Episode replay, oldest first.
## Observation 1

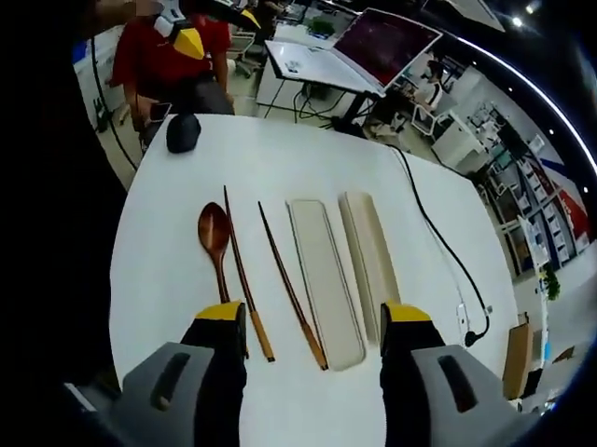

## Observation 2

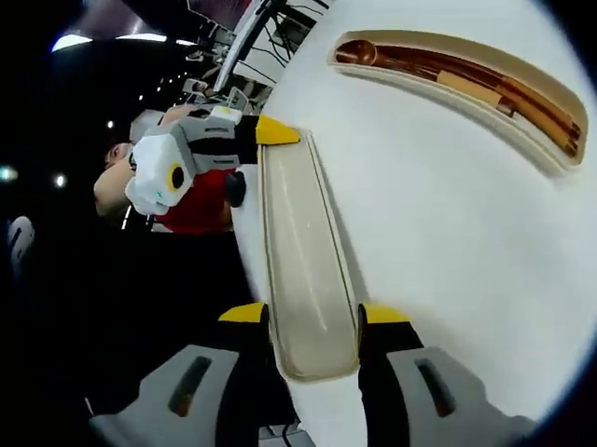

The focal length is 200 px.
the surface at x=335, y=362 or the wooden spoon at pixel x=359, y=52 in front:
surface at x=335, y=362
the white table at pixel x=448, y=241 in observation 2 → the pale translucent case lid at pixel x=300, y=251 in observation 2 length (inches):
3.7
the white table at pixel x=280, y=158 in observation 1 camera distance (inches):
12.8
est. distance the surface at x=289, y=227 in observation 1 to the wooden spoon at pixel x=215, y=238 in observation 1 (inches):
3.9
